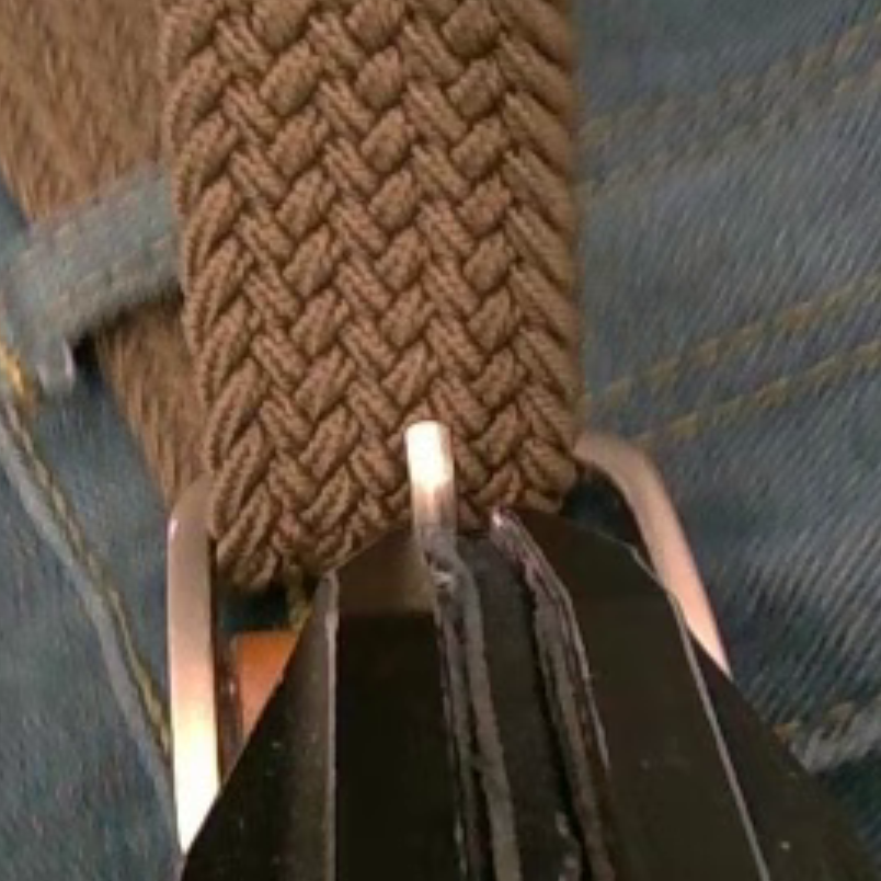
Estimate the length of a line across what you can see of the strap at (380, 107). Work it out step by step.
Real size ≈ 2.9 cm
Endpoints: (165, 130), (570, 88)
Size in pixels = √((570 - 165)² + (130 - 88)²) = 407 px
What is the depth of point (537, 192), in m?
0.09
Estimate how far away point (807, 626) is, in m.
0.10
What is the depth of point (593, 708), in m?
0.07
